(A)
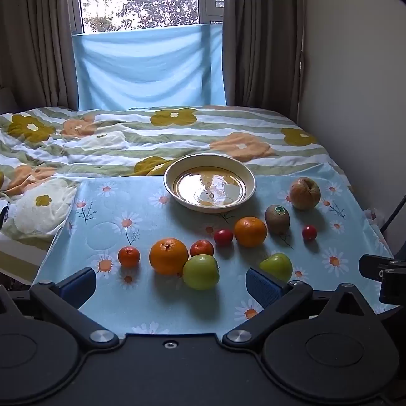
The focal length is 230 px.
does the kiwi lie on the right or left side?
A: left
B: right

B

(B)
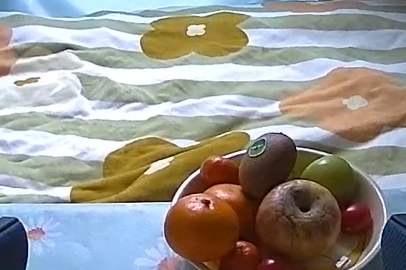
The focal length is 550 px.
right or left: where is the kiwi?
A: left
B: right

B

